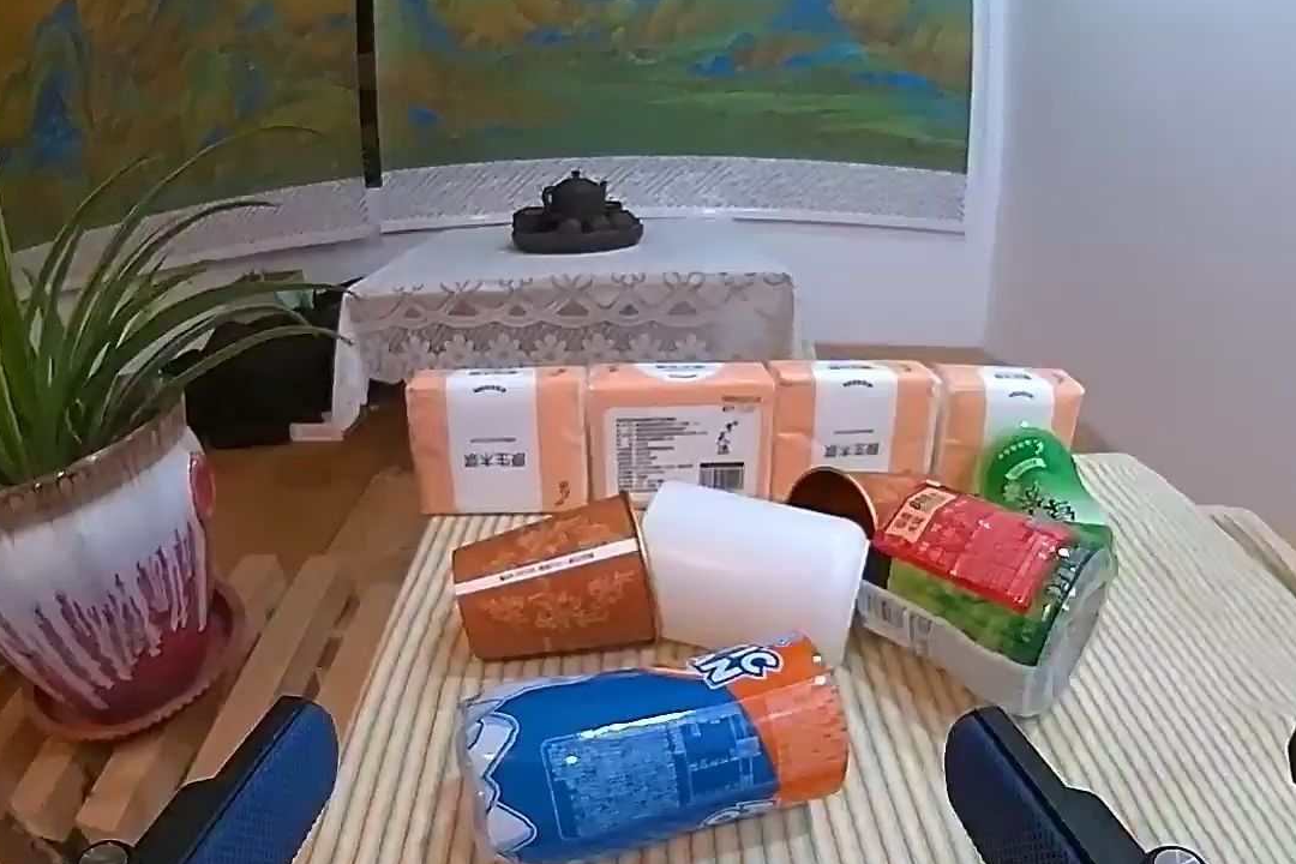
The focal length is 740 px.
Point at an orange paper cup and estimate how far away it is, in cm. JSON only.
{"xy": [550, 581], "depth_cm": 31.9}
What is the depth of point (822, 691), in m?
0.239
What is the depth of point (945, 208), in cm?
174.3
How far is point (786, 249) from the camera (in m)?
1.793
